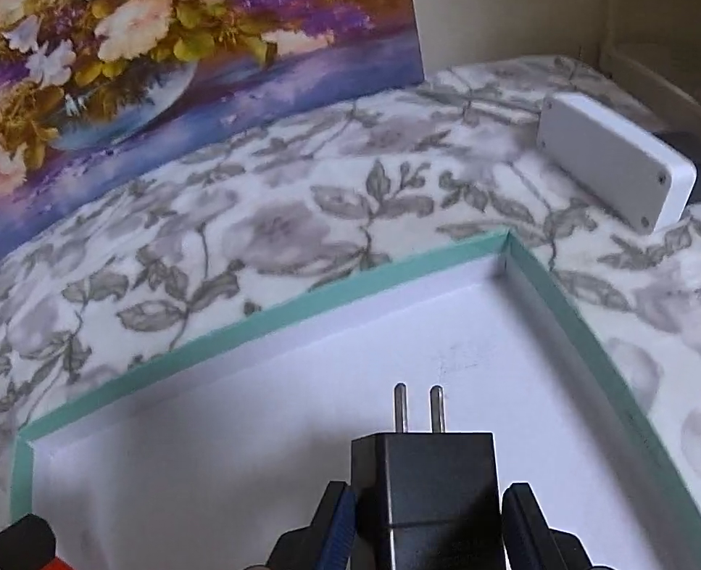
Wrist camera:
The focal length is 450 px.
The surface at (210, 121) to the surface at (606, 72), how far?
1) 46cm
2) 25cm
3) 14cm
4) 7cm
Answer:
1
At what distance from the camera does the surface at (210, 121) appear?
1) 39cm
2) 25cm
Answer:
1
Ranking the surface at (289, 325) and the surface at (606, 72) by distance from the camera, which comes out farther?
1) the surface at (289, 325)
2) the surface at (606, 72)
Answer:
2
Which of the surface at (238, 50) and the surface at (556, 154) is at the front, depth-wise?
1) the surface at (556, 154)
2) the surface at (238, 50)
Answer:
1
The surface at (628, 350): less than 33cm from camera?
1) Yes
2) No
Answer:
1
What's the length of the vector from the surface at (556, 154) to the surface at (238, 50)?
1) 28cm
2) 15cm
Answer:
1
